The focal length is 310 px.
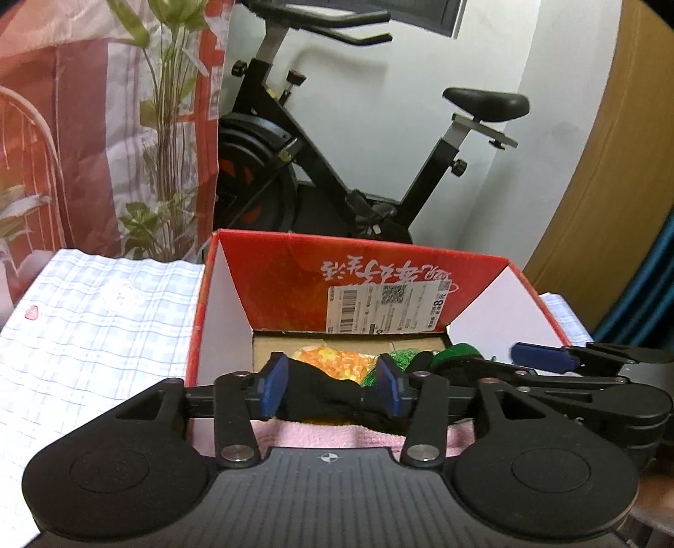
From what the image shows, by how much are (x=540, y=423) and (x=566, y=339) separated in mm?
237

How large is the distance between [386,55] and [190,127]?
2.348 feet

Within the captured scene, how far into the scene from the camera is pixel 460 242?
1229 mm

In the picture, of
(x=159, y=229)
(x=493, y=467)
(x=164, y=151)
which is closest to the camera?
(x=493, y=467)

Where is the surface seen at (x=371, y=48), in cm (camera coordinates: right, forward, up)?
(14.1, 85.6, 81.7)

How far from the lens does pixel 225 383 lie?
9.3cm

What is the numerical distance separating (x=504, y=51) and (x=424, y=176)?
62.4 centimetres

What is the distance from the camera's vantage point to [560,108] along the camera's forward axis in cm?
60.1

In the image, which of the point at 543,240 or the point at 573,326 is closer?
the point at 573,326

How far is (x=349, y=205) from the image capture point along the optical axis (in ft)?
2.463

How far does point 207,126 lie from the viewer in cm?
69.0

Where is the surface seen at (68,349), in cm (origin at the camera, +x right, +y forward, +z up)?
(-28.6, 25.1, -6.9)

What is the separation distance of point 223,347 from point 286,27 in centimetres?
86.1

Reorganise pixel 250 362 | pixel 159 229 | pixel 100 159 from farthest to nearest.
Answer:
pixel 159 229 → pixel 100 159 → pixel 250 362

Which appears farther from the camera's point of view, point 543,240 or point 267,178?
point 267,178

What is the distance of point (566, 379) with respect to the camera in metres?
0.127

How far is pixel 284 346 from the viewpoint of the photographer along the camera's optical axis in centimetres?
31.6

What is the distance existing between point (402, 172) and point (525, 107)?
0.566m

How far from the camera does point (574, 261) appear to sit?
0.569 meters

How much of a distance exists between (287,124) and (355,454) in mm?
924

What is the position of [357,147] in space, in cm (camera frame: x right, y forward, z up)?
(9.8, 108.3, 50.8)

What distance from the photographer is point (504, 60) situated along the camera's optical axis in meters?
0.771

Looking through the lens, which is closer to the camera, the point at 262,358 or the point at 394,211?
the point at 262,358
